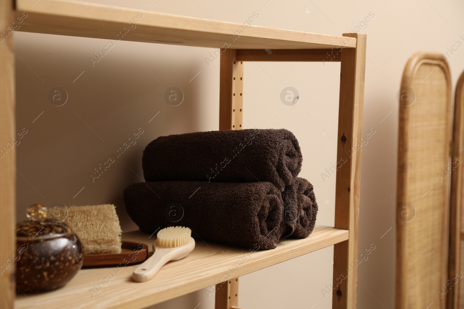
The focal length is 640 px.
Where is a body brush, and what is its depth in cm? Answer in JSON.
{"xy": [166, 251], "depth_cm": 106.8}
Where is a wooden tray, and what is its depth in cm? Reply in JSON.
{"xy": [117, 259], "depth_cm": 104.9}
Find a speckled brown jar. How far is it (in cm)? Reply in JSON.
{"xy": [46, 255], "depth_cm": 90.2}
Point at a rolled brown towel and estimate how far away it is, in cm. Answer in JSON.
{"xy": [225, 156], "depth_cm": 118.9}
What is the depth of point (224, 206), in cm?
113.5
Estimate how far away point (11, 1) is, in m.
0.828
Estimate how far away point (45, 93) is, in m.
1.178
